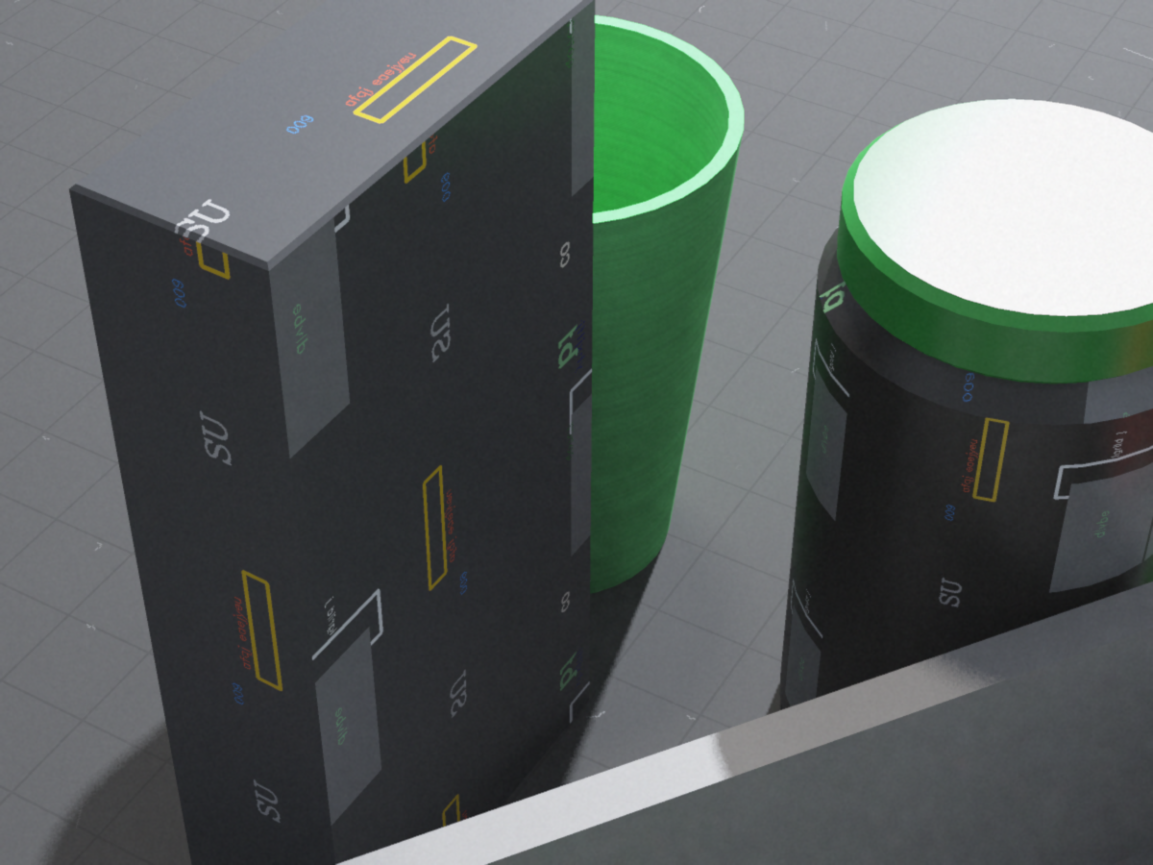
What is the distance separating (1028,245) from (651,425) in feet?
0.388

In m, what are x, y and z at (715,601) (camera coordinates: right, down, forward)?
(0.032, 0.039, 0.514)

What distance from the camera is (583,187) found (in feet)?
1.296

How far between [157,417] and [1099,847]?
213 millimetres

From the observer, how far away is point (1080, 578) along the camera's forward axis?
1.342 ft

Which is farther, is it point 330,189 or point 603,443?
point 603,443

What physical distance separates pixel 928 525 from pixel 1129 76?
321 millimetres

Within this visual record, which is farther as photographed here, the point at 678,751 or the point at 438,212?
the point at 678,751

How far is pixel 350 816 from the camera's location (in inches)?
15.96

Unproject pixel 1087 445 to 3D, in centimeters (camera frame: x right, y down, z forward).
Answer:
(8.8, 0.2, 38.6)

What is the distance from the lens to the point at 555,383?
415mm

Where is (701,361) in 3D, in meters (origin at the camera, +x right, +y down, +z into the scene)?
(0.033, -0.018, 0.578)

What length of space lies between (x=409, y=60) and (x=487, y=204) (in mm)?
27

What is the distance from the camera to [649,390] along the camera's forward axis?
0.473 metres

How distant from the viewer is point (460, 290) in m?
0.369

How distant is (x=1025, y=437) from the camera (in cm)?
38.4

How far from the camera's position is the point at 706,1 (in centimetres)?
71.3

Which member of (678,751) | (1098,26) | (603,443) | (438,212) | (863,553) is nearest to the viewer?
(438,212)

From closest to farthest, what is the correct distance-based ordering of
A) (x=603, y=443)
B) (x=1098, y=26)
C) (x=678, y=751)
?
(x=678, y=751)
(x=603, y=443)
(x=1098, y=26)

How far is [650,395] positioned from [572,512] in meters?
0.042

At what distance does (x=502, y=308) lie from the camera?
0.384 metres

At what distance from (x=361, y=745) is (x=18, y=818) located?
10.6cm
